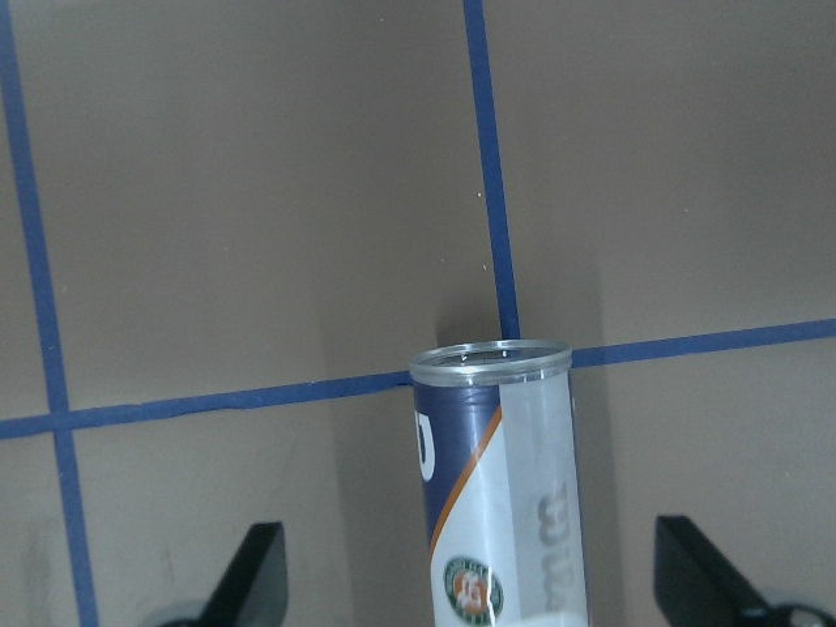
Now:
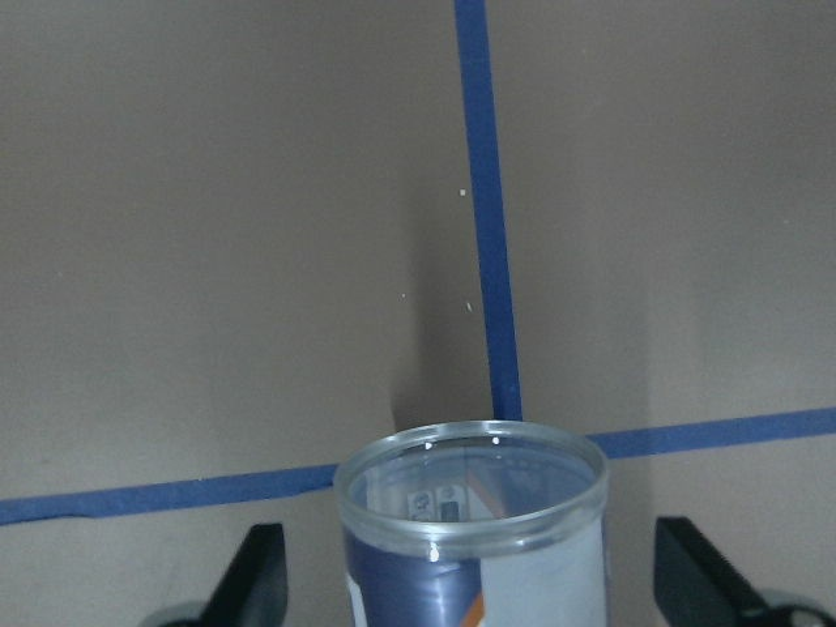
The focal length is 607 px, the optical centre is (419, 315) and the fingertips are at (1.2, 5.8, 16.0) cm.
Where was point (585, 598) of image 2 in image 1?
[560, 413]
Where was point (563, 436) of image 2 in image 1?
[546, 344]
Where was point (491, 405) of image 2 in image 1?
[500, 332]
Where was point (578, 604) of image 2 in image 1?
[555, 414]
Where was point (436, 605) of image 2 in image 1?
[474, 412]
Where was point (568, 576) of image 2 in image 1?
[549, 399]
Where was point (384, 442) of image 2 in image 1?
[434, 352]
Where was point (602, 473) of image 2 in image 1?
[568, 348]
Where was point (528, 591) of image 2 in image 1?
[526, 404]
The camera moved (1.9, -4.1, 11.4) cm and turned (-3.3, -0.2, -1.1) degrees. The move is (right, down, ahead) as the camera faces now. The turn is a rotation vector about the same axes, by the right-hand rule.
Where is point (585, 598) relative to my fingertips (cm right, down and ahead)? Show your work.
Same point in image 1: (560, 413)
Lens distortion: small
Without the rotation = (560, 413) rotated by (3.3, 0.2, 1.1) degrees = (560, 380)
Shift in y = 380 − 598 = -218 px
Pixels from centre = 380 − 315 = 65 px
Depth = (focal length × move down − pixels from centre × move ahead) ÷ shift = (607 × (-4.1) − 65 × 11.4) ÷ (-218) = (-2488.7 − 741) ÷ (-218) = -3229.7 ÷ (-218) = 14.8 cm
Right of the camera = (x − centre x) × depth ÷ focal length = (585 − 419) × 14.8 ÷ 607 = 4.0 cm
Down from the camera = (y − centre y) × depth ÷ focal length = (598 − 315) × 14.8 ÷ 607 = 6.9 cm
From the fingertips = (right, down, depth) − fingertips = (4.0, 6.9, 14.8) − (1.2, 5.8, 16.0) = (2.8, 1.1, -1.2) cm
Between the fingers? maybe
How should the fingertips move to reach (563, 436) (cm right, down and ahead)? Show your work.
Same point in image 1: (546, 344)
Lens distortion: small
Without the rotation = (546, 344) rotated by (3.3, 0.2, 1.1) degrees = (548, 311)
Shift in y = 311 − 436 = -125 px
Pixels from centre = 311 − 315 = -4 px
Depth = (focal length × move down − pixels from centre × move ahead) ÷ shift = (607 × (-4.1) − (-4) × 11.4) ÷ (-125) = (-2488.7 − (-45.6)) ÷ (-125) = -2443.1 ÷ (-125) = 19.5 cm
Right of the camera = (x − centre x) × depth ÷ focal length = (563 − 419) × 19.5 ÷ 607 = 4.6 cm
Down from the camera = (y − centre y) × depth ÷ focal length = (436 − 315) × 19.5 ÷ 607 = 3.9 cm
From the fingertips = (right, down, depth) − fingertips = (4.6, 3.9, 19.5) − (1.2, 5.8, 16.0) = (3.4, -1.9, 3.5) cm
Between the fingers? no
